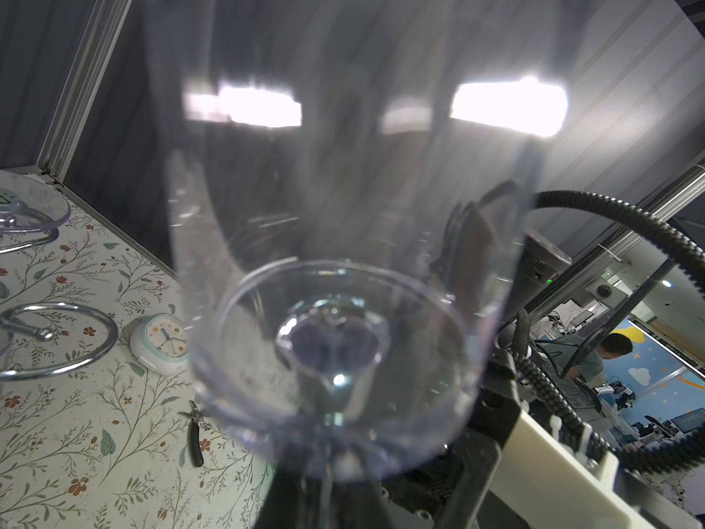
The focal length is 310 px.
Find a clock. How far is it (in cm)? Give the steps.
Position in the image: (159, 341)
Endpoints: (148, 368), (174, 316)
Size in the image = √((174 - 148)² + (368 - 316)²) = 58 px
Physical size ≈ 9.7 cm
Depth = focal length · physical size / size in the image = 310 · 9.7 / 58 = 51.8 cm
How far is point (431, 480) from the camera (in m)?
0.139
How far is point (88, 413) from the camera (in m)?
0.420
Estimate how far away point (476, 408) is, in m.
0.139
